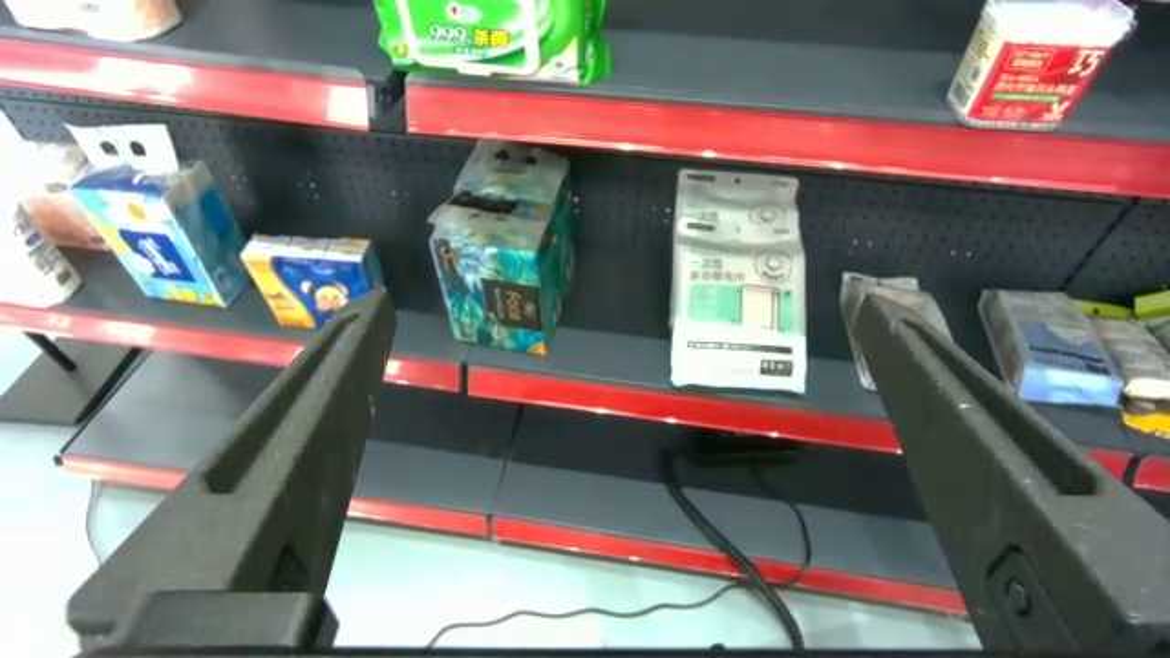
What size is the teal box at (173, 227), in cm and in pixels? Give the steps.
Actual size ≈ 16.8 cm
Edge pixels: (122, 263), (220, 196)
Size in pixels = √((220 - 122)² + (263 - 196)²) = 119 px
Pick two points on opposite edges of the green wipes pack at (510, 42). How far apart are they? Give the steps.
Actual size ≈ 19.1 cm
Edge pixels: (379, 42), (602, 42)
Size in pixels = 602 - 379 = 223 px
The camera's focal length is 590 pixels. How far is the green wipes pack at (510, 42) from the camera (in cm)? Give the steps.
Depth = focal length · actual size / size in pixels = 590 · 19.1 / 223 = 50.5 cm
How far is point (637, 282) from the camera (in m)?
0.920
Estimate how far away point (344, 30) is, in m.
0.562
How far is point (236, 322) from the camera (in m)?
0.845
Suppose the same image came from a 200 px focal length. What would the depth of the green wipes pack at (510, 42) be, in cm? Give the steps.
Depth = focal length · actual size / size in pixels = 200 · 19.1 / 223 = 17.1 cm
